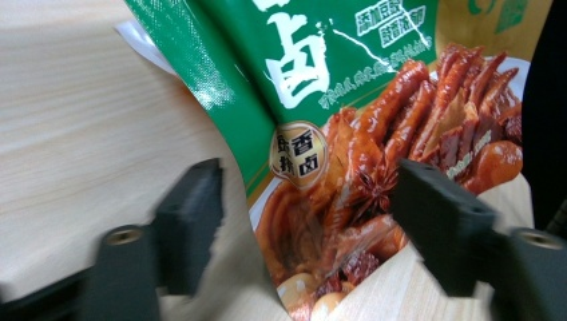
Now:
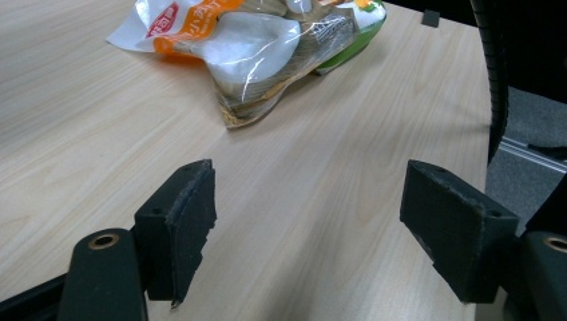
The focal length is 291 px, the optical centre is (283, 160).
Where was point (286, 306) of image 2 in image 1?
out of view
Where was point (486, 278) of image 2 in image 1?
on the gripper
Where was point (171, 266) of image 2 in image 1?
on the gripper
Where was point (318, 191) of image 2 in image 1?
out of view
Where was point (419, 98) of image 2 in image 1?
hidden
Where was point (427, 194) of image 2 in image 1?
on the gripper
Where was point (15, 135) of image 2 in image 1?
out of view
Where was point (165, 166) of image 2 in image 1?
hidden
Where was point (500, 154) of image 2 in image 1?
hidden
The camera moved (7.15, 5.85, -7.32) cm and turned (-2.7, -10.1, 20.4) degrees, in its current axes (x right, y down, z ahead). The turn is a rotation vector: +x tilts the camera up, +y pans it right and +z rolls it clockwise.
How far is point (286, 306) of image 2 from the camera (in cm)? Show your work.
In image 1: out of view, so can't triangulate
Estimated depth ≈ 14.6 cm
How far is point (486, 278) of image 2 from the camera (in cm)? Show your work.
In image 1: it moves with the camera, so can't triangulate
Estimated depth ≈ 7.1 cm
